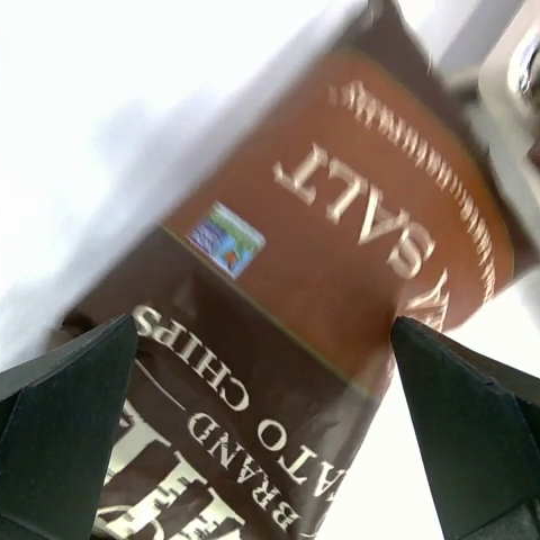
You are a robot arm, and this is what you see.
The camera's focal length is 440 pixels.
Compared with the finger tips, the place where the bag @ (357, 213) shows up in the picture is higher.
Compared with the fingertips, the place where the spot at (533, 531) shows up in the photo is lower.
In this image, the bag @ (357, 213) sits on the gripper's right.
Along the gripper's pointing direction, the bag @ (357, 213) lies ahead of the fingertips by 3.0cm.
